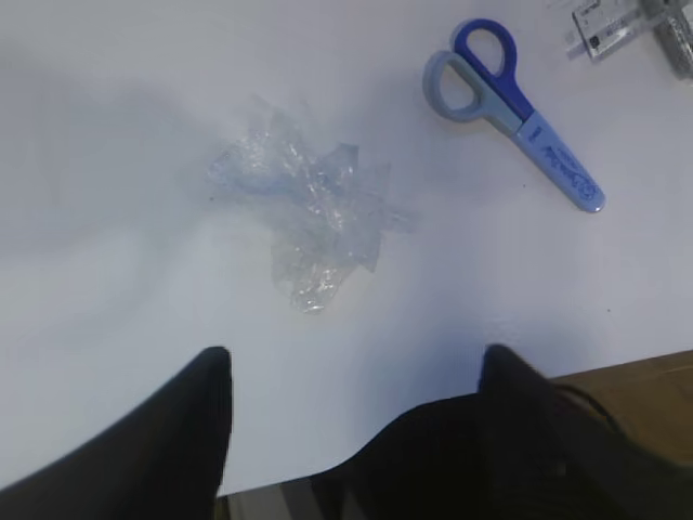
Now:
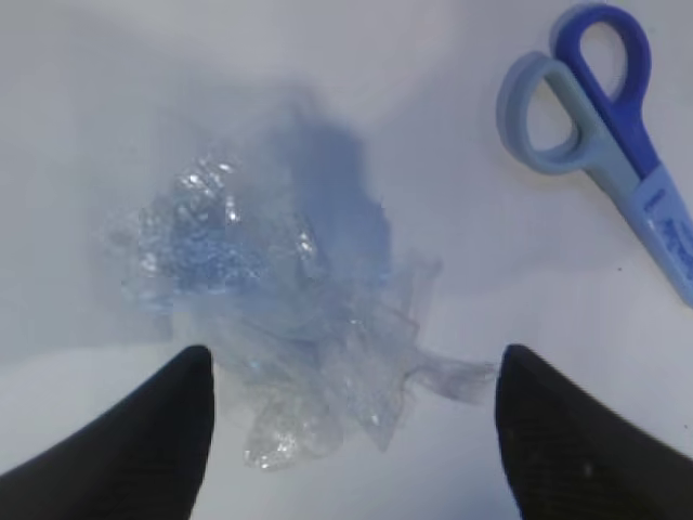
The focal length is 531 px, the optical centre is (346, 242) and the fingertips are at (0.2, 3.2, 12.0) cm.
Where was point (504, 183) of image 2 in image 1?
[434, 131]
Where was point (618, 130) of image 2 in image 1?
[502, 92]
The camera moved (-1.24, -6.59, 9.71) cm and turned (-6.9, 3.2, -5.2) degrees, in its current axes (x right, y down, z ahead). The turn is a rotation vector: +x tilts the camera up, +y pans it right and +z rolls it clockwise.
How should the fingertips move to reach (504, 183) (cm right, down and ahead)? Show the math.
Same point in image 1: (434, 131)
Lens distortion: small
Without the rotation = (434, 131) rotated by (6.9, -3.2, 5.2) degrees = (419, 71)
Shift in y = 71 - 183 = -112 px
Pixels from centre = 71 - 242 = -171 px
Depth = (focal length * move down - pixels from centre * move ahead) / shift = (531 * (-6.59) - (-171) * 9.71) / (-112) = (-3499.29 - (-1660.41)) / (-112) = -1838.88 / (-112) = 16.4 cm
Right of the camera = (x - centre x) * depth / focal length = (504 - 346) * 16.4 / 531 = 4.9 cm
Down from the camera = (y - centre y) * depth / focal length = (183 - 242) * 16.4 / 531 = -1.8 cm
From the fingertips = (right, down, depth) - fingertips = (4.9, -1.8, 16.4) - (0.2, 3.2, 12.0) = (4.7, -5.0, 4.4) cm
Would closing now pinch that exact spot? no
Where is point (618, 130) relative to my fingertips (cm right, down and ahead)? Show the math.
Same point in image 1: (502, 92)
Lens distortion: small
Without the rotation = (502, 92) rotated by (6.9, -3.2, 5.2) degrees = (492, 37)
Shift in x = 492 - 618 = -126 px
Pixels from centre = 492 - 346 = 146 px
Depth = (focal length * move right - pixels from centre * move ahead) / shift = (531 * (-1.24) - 146 * 9.71) / (-126) = (-658.44 - 1417.66) / (-126) = -2076.1 / (-126) = 16.5 cm
Right of the camera ~ 8.3 cm
Down from the camera ~ -3.4 cm
From the fingertips = (right, down, depth) - fingertips = (8.3, -3.4, 16.5) - (0.2, 3.2, 12.0) = (8.1, -6.6, 4.5) cm
Would closing now pinch that exact spot? no
